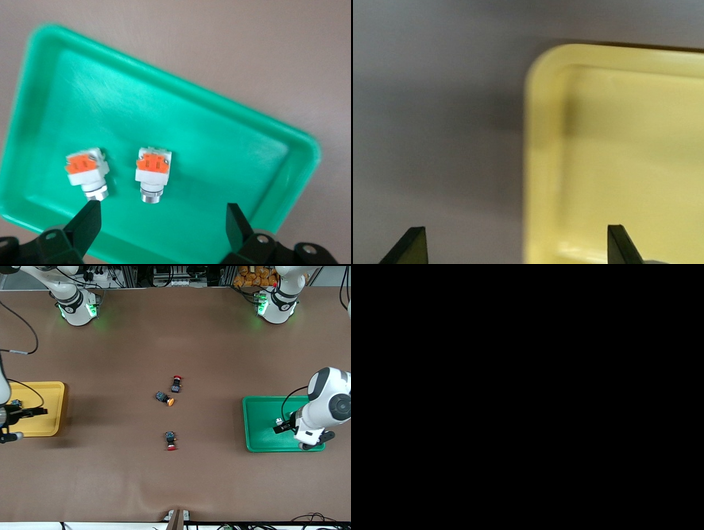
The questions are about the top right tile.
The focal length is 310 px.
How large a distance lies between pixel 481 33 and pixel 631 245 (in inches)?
7.79

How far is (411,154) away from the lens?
0.335 m

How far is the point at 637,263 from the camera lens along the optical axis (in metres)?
0.115

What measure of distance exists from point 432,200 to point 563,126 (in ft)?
0.615

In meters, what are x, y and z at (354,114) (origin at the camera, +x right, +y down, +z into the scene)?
(-0.186, -0.018, 0.331)

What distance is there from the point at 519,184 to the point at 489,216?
0.063 m

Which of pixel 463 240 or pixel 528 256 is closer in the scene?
pixel 528 256

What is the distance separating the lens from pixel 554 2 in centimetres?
22.7

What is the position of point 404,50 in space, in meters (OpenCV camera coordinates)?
(-0.113, -0.074, 0.279)

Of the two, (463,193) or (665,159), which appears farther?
(463,193)

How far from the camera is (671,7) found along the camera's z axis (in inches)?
8.17

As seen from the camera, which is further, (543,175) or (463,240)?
(463,240)

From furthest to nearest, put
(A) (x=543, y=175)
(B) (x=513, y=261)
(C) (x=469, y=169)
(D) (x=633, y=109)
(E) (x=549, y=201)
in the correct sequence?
(B) (x=513, y=261) > (C) (x=469, y=169) > (E) (x=549, y=201) > (A) (x=543, y=175) > (D) (x=633, y=109)

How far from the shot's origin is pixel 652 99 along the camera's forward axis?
0.241 m

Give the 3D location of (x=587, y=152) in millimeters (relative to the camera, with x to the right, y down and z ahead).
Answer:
(54, 18, 279)

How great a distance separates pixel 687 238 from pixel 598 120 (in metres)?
0.150

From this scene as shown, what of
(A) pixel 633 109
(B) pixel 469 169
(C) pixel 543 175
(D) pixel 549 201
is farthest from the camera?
(B) pixel 469 169

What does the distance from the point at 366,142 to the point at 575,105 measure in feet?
0.780

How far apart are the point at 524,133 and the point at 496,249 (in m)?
0.164

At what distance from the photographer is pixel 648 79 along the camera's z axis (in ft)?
0.770

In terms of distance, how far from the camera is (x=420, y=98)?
0.299m

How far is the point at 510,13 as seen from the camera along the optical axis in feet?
0.785

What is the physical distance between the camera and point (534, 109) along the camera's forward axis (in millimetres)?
251
